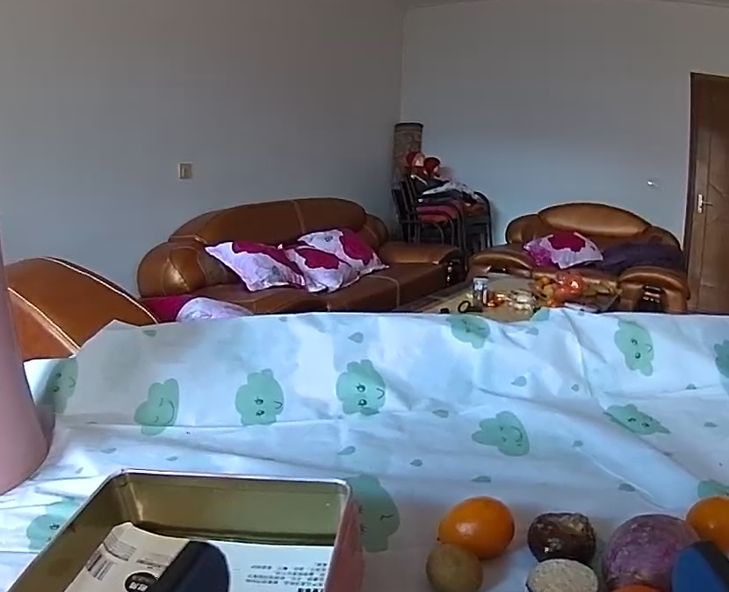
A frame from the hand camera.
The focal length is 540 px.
Euclidean the spot at <335, 192>–the spot at <162, 238> (feet): 5.4
far object the spot at <162, 238> vs the spot at <335, 192>: spot at <335, 192>
the spot at <241, 33>/the spot at <679, 116> farther from lens: spot at <679, 116>
the spot at <706, 83> depth (from camera) (feet): 11.5
